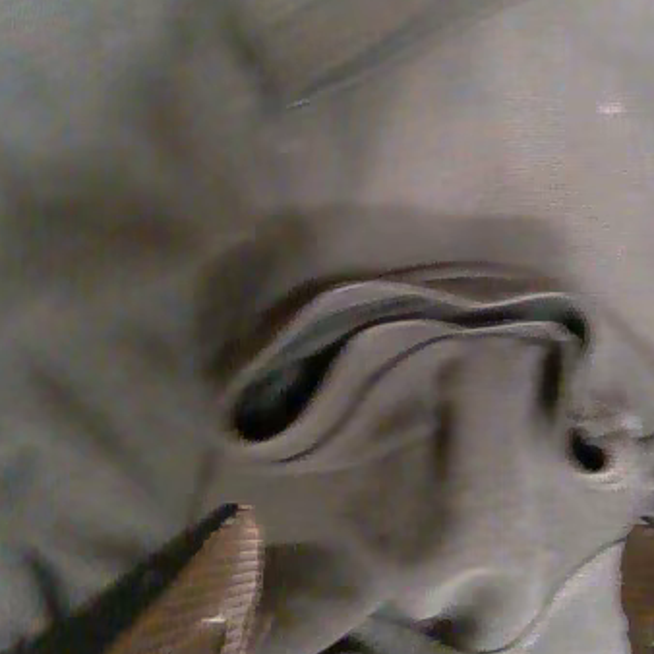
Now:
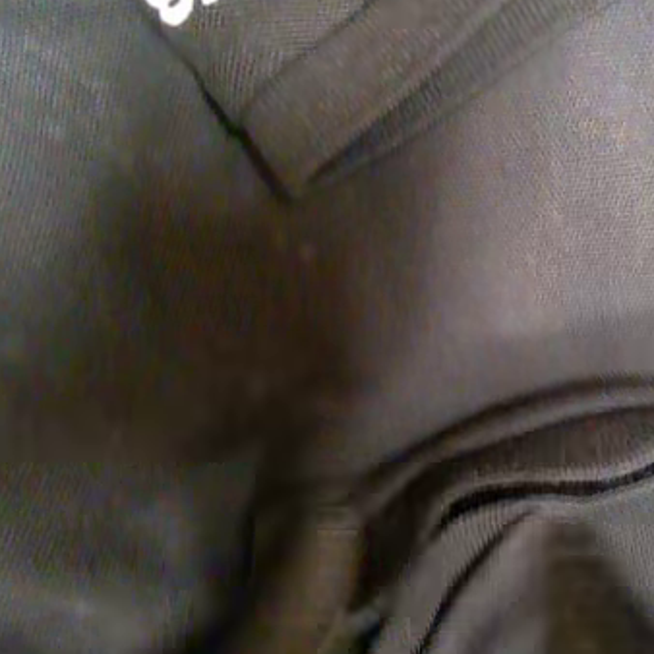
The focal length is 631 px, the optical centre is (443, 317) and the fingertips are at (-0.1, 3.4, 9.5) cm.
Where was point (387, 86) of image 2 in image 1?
[356, 40]
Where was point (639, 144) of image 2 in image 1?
[524, 102]
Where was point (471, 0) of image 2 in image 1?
out of view
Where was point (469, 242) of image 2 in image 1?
[400, 156]
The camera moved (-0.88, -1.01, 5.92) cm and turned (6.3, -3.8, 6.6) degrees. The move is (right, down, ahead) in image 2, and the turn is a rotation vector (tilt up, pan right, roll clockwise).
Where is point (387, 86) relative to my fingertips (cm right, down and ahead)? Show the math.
Same point in image 1: (356, 40)
Lens distortion: small
With the camera's turn undone = (356, 40) rotated by (-6.3, 3.8, -6.6) degrees = (375, 130)
Parallax in y = 130 - 86 = 44 px
Pixels from centre = 130 - 317 = -187 px
Depth = (focal length · move down - pixels from centre · move ahead) / parallax = (631 · (-1.01) - (-187) · 5.92) / 44 = (-637.31 - (-1107.04)) / 44 = 469.73 / 44 = 10.7 cm
Right of the camera = (x - centre x) · depth / focal length = (387 - 443) · 10.7 / 631 = -0.9 cm
Down from the camera = (y - centre y) · depth / focal length = (86 - 317) · 10.7 / 631 = -3.9 cm
Offset = (right, down, depth) - fingertips = (-0.9, -3.9, 10.7) - (-0.1, 3.4, 9.5) = (-0.8, -7.3, 1.2) cm
Between the fingers? no
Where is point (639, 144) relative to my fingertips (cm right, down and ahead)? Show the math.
Same point in image 1: (524, 102)
Lens distortion: small
With the camera's turn undone = (524, 102) rotated by (-6.3, 3.8, -6.6) degrees = (543, 165)
Parallax in x = 543 - 639 = -96 px
Pixels from centre = 543 - 443 = 100 px
Depth = (focal length · move right - pixels from centre · move ahead) / parallax = (631 · (-0.88) - 100 · 5.92) / (-96) = (-555.28 - 592) / (-96) = -1147.28 / (-96) = 12.0 cm
Right of the camera = (x - centre x) · depth / focal length = (639 - 443) · 12.0 / 631 = 3.7 cm
Down from the camera = (y - centre y) · depth / focal length = (144 - 317) · 12.0 / 631 = -3.3 cm
Offset = (right, down, depth) - fingertips = (3.7, -3.3, 12.0) - (-0.1, 3.4, 9.5) = (3.8, -6.7, 2.5) cm
Between the fingers? no
